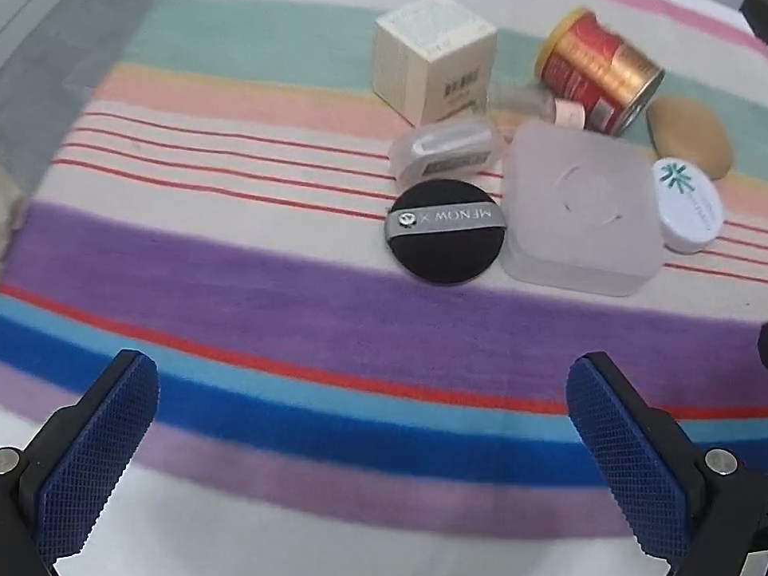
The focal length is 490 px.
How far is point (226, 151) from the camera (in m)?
0.258
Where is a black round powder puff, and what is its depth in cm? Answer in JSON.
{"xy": [443, 229], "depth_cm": 21.9}
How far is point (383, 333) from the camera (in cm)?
21.0
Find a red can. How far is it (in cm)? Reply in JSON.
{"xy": [588, 67], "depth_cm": 24.3}
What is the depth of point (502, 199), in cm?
23.4
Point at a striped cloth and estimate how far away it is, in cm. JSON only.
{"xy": [207, 211], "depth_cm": 23.8}
